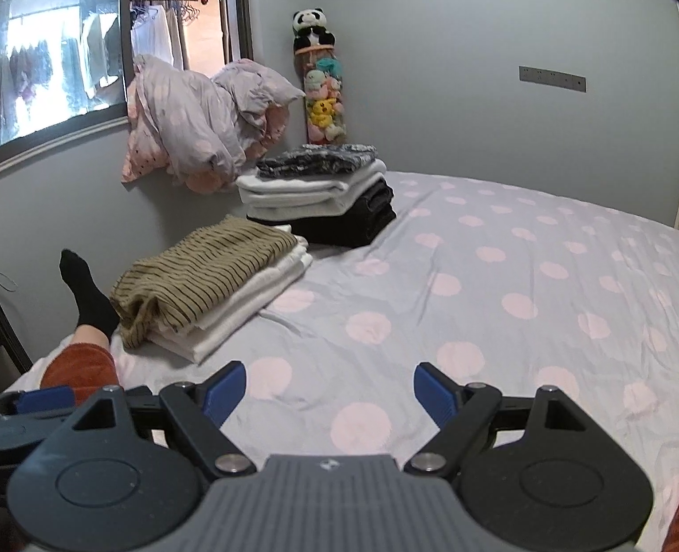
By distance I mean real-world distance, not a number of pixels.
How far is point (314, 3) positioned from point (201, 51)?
51.05 inches

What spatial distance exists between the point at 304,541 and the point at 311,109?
2.321 m

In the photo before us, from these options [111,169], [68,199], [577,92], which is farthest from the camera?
[577,92]

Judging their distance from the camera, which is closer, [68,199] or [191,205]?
[68,199]

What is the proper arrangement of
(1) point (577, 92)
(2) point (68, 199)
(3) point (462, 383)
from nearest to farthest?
(3) point (462, 383) < (2) point (68, 199) < (1) point (577, 92)

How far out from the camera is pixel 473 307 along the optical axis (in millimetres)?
525

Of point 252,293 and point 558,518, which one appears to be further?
point 252,293

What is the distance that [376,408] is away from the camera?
375 millimetres

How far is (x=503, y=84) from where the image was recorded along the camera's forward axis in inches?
61.26

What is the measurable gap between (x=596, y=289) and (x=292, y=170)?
0.690 metres

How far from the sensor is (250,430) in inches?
13.92

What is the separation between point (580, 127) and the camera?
141.1cm

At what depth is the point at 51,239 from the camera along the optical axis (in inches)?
37.35

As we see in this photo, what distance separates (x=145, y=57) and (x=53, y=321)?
1279 millimetres

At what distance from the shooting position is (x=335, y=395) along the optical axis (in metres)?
0.397

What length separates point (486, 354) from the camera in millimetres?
433

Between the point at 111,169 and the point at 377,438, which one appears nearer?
the point at 377,438

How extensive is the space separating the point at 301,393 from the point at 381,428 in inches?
4.40

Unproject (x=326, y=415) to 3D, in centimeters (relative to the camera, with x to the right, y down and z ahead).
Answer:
(-1.5, 16.4, 37.1)

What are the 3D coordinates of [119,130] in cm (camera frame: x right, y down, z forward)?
(-93.7, -63.6, 109.9)

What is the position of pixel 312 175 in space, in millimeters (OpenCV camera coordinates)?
(-55, -212, 677)

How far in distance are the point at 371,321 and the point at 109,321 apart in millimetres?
495

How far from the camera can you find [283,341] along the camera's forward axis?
49.1 centimetres
